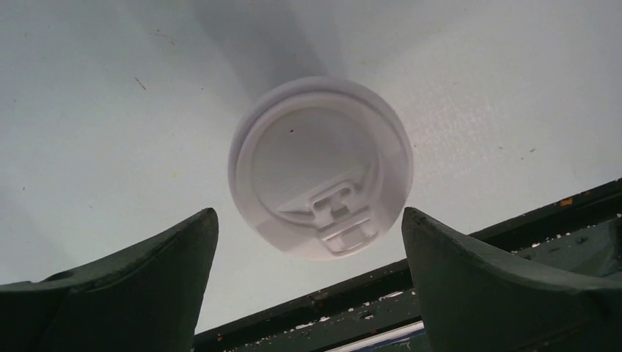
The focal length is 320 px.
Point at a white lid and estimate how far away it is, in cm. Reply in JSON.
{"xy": [320, 157], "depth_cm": 14.3}
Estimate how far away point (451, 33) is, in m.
0.21
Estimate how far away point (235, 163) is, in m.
0.14
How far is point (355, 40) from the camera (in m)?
0.21
